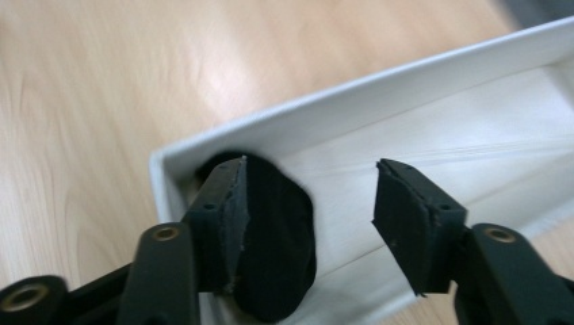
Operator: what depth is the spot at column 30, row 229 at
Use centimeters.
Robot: 19.7cm from the camera.
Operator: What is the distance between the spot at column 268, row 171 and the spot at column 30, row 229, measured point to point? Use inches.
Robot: 6.6in
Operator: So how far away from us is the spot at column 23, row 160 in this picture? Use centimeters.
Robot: Maybe 20.9cm.
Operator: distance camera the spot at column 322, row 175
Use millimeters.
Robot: Estimated at 243mm.
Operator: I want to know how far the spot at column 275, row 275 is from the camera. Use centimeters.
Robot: The camera is 20.2cm from the spot at column 275, row 275.
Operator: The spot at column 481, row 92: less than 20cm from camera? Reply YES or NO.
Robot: NO
